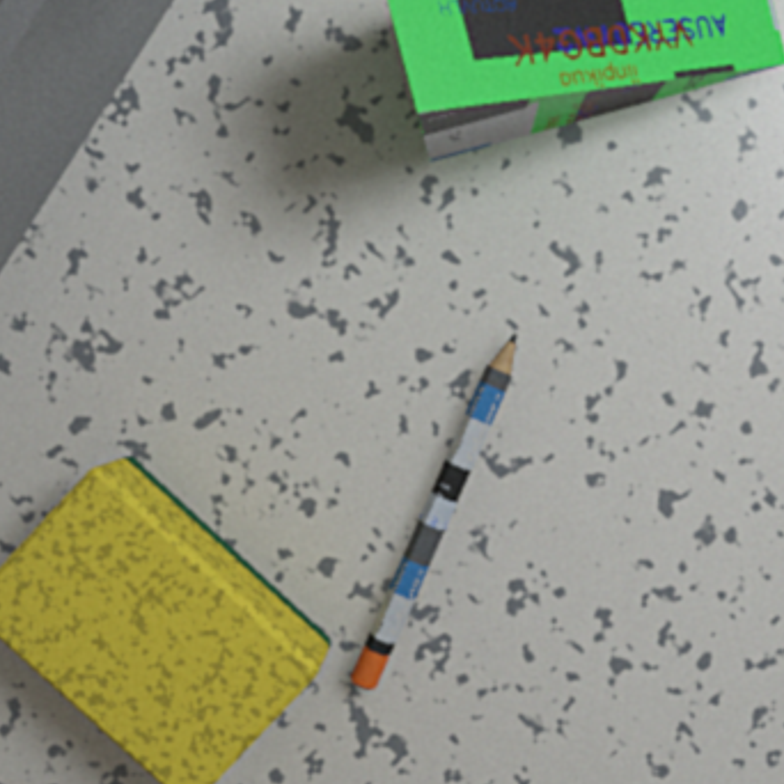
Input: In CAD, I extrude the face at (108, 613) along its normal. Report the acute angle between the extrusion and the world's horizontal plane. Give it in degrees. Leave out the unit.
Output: 90
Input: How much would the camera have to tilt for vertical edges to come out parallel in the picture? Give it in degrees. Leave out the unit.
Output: 85
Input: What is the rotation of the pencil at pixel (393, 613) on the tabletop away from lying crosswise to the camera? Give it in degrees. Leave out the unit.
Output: 67
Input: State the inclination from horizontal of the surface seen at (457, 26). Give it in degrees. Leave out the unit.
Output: 32
